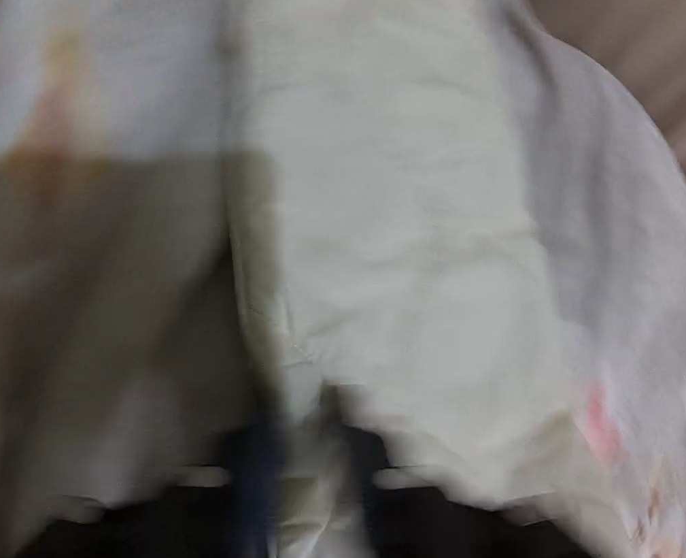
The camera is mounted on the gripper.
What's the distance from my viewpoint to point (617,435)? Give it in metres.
0.266 metres.
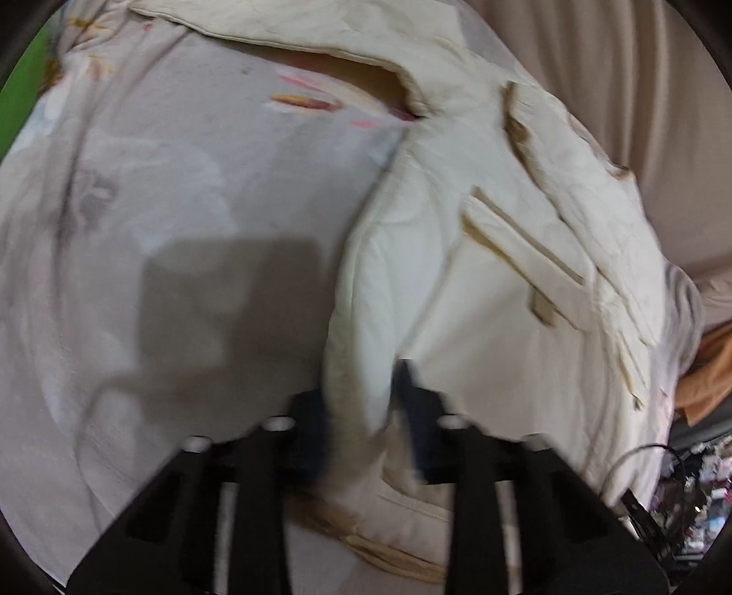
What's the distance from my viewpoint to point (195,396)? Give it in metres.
0.104 metres.
